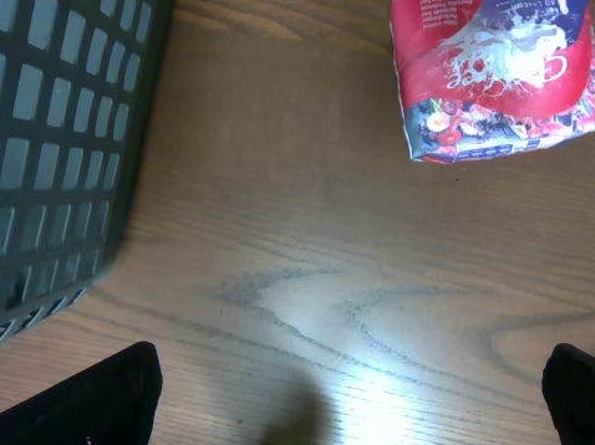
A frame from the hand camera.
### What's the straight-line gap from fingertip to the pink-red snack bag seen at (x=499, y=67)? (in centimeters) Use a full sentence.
The separation between the fingertips and the pink-red snack bag seen at (x=499, y=67) measures 23.8 cm.

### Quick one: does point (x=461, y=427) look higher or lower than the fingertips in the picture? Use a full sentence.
In the picture, point (x=461, y=427) appears lower than the fingertips.

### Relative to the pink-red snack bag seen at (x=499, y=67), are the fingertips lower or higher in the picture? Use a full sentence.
In the picture, the fingertips appear lower than the pink-red snack bag seen at (x=499, y=67).

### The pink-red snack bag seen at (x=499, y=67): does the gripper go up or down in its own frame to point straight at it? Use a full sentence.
For pointing at the pink-red snack bag seen at (x=499, y=67), the required vertical shift in gripper coordinates is up.

